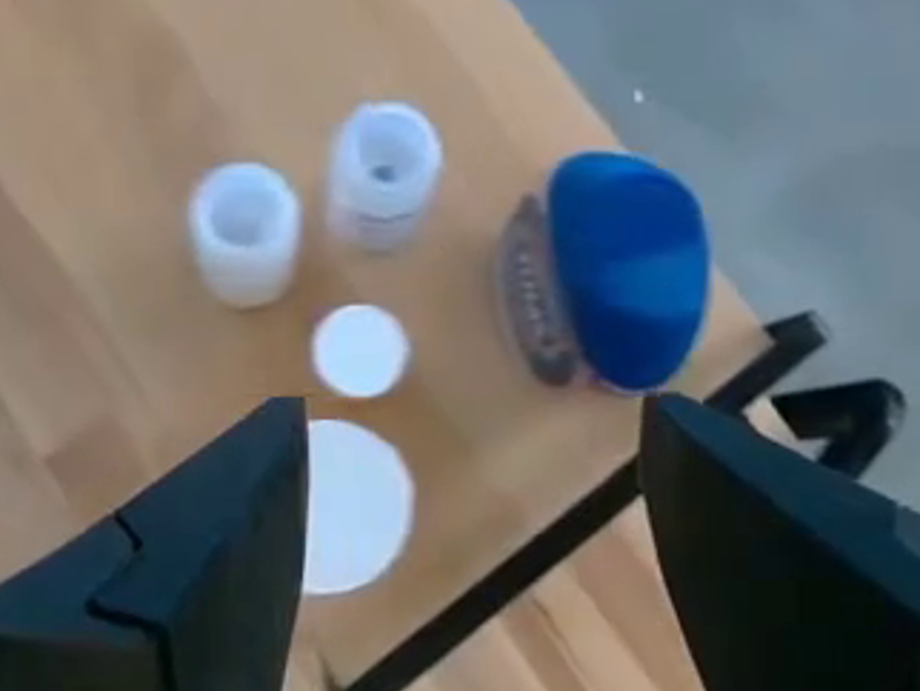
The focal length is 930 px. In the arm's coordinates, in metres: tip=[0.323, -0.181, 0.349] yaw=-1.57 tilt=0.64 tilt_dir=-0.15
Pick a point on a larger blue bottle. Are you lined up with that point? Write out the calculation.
Larger blue bottle: pixel (618, 272)
Spot straight below the gripper: (382, 487)
Error right in the image ≈ 0.061 m
Error up in the image ≈ 0.055 m
Image right, in the arm's axes = (cos(yaw), sin(yaw)) = (cos(-1.57), sin(-1.57)) = (0.001, -1.000)
Image up, in the arm's axes = (-sin(yaw), cos(yaw)) = (1.000, 0.001)
Move = error right × image right + error up × image up = 0.061 × (0.001, -1.000) + 0.055 × (1.000, 0.001) = (0.055, -0.061) m
Goal = tip + move = (0.323, -0.181) + (0.055, -0.061) = (0.378, -0.242) m
Length of the move = √(0.055² + (-0.061)²) = 0.082 m
Lined up (within 0.02 m)? 0.082 ≥ 0.02, so no
